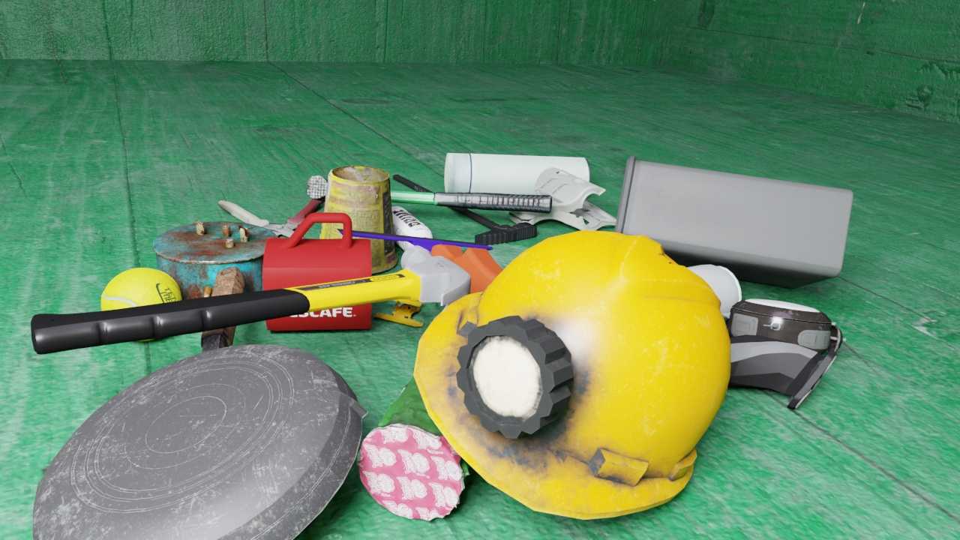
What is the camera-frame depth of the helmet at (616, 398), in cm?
47.8
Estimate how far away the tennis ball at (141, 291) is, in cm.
61.8
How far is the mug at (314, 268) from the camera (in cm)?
65.2
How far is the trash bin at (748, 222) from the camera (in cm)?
77.6
